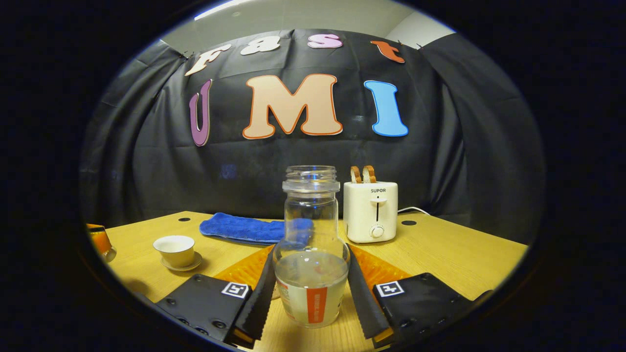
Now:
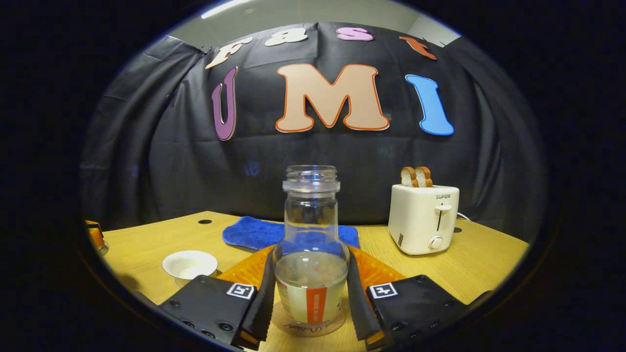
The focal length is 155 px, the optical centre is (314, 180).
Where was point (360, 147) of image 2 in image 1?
[315, 150]
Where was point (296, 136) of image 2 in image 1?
[260, 142]
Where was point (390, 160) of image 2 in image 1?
[343, 160]
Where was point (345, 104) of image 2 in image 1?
[302, 113]
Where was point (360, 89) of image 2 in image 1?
[318, 97]
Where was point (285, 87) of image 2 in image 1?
[252, 97]
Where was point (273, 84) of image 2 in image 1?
[242, 94]
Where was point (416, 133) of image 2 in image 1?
[369, 136]
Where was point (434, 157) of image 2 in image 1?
[386, 157]
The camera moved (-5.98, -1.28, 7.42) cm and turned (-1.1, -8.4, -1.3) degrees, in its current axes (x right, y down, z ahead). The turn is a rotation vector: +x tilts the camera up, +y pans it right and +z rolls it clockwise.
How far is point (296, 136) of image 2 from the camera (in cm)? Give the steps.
In image 1: (260, 142)
Lens distortion: too large to triangulate
Depth by eye ≈ 49.0 cm
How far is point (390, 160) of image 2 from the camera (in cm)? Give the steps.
In image 1: (343, 160)
Lens distortion: too large to triangulate
Depth by eye ≈ 45.3 cm
